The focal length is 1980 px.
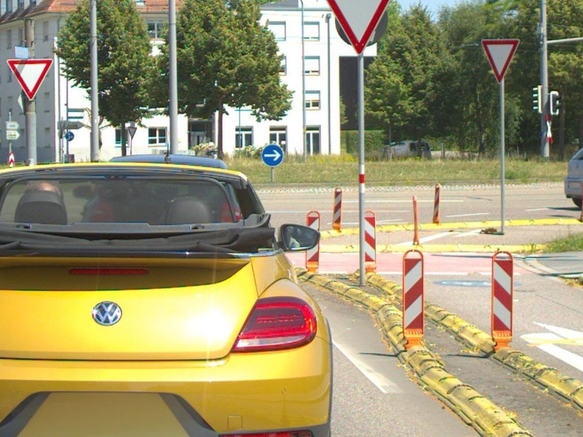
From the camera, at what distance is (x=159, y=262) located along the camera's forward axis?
7649mm

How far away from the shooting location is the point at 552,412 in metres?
11.7

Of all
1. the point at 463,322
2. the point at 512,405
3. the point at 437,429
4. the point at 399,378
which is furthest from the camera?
the point at 463,322

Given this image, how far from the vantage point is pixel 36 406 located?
7105 mm

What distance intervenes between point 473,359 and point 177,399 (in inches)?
298

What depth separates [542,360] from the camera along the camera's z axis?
1379 cm

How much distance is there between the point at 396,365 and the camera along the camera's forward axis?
46.1 feet

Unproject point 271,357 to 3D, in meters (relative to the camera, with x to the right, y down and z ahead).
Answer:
(-0.08, 0.52, 7.46)

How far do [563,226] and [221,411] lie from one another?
27966mm

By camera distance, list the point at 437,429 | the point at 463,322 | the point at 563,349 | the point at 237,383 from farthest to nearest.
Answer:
the point at 463,322
the point at 563,349
the point at 437,429
the point at 237,383

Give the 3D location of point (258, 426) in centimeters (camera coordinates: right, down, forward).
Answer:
(-13, 78, 746)

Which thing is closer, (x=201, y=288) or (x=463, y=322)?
(x=201, y=288)

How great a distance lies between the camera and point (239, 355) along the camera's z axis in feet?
24.0

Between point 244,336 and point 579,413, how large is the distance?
4.75 meters

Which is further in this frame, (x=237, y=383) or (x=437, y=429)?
(x=437, y=429)

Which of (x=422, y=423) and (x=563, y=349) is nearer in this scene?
(x=422, y=423)

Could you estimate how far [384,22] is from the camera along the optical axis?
21490 millimetres

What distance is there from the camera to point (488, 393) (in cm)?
1189

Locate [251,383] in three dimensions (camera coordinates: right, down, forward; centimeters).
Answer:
(-15, 60, 721)

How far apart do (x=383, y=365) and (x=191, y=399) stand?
22.9 ft

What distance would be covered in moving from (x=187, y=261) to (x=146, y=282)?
21cm

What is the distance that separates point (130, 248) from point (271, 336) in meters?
0.65

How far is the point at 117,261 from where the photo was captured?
756 cm
